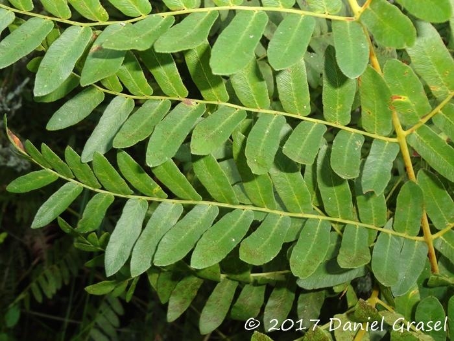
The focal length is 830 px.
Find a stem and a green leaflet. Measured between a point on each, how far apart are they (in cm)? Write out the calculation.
Stem: at (234, 206), depth ≈ 47.3 cm
Green leaflet: at (336, 91), depth ≈ 44.8 cm
Gap across the image ≈ 8.4 cm
Depth gap = 47.3 − 44.8 = 2.5 cm
Straight-line distance = √(gap across the image² + depth gap²) = √(8.4² + 2.5²) = 8.8 cm
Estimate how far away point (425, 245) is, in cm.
47.9
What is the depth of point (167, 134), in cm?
44.5
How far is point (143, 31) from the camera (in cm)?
41.5
